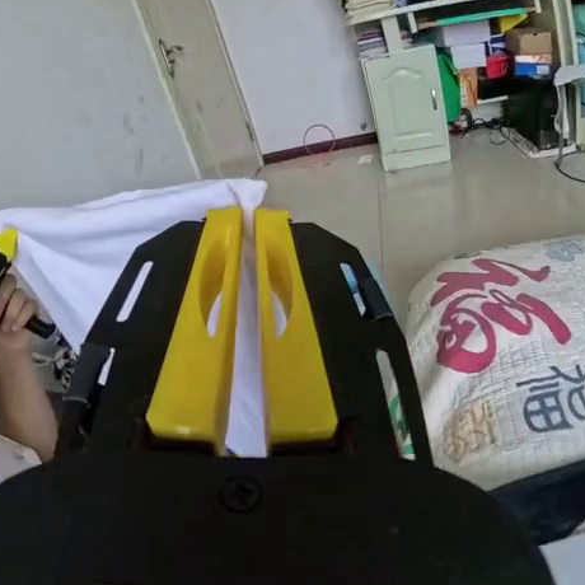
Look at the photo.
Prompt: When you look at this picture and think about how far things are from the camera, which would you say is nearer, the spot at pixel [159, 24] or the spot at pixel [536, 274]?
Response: the spot at pixel [536, 274]

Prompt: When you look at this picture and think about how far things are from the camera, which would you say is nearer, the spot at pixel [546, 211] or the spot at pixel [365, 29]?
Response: the spot at pixel [546, 211]

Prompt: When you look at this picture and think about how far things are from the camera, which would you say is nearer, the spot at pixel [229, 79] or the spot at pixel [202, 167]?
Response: the spot at pixel [202, 167]

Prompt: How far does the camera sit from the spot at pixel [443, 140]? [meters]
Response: ~2.54 metres

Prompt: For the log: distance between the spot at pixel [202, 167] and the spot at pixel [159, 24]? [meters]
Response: ~1.09 metres

